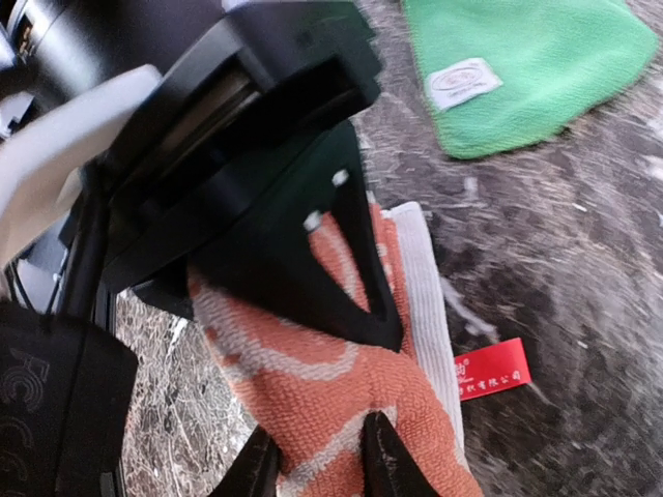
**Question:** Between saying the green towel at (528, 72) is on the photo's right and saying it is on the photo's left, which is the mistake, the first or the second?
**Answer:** the second

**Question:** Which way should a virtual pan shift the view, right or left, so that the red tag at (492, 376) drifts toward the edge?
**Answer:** left

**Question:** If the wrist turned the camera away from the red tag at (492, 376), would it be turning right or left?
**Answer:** left

